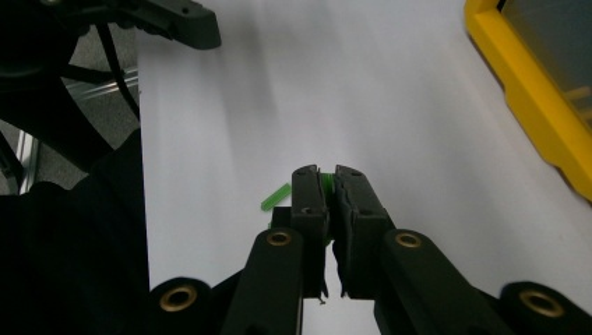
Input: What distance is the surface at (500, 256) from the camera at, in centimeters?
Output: roughly 17.8 centimeters
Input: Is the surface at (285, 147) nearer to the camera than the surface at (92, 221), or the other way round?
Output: the surface at (285, 147)
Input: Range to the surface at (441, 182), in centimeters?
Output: roughly 20.0 centimeters
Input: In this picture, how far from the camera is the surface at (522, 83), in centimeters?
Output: roughly 19.1 centimeters
